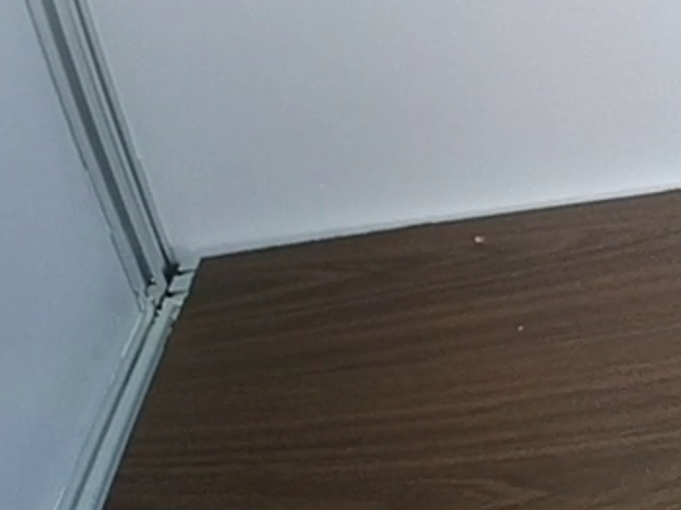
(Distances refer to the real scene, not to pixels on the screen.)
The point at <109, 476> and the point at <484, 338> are 21 centimeters apart.
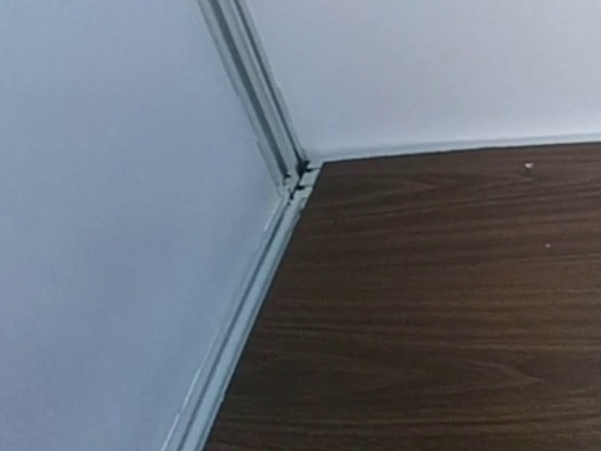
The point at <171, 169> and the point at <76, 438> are 21 centimeters apart.
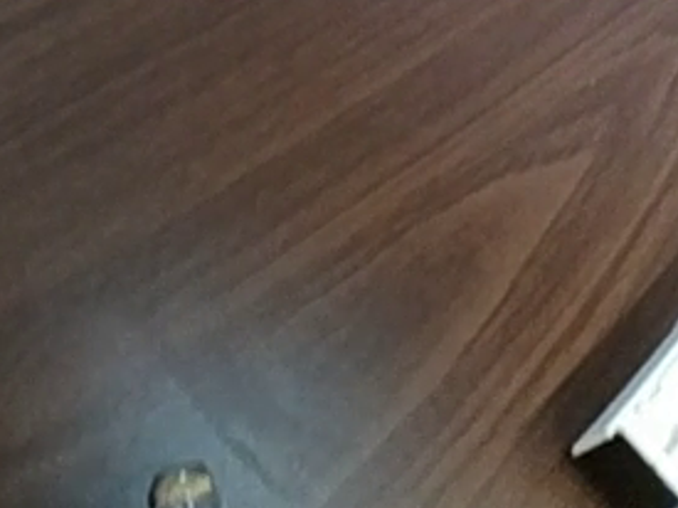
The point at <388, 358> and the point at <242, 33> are 11 centimeters apart.
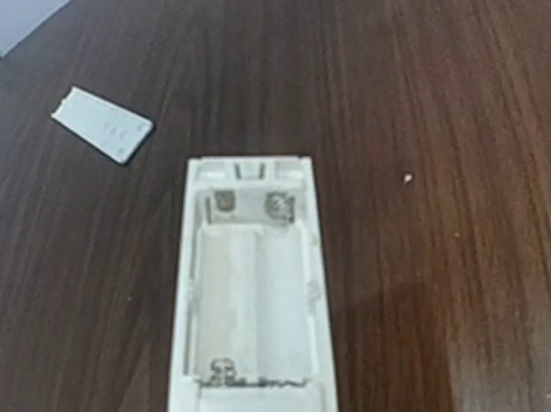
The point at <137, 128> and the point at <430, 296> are 21 centimeters apart.
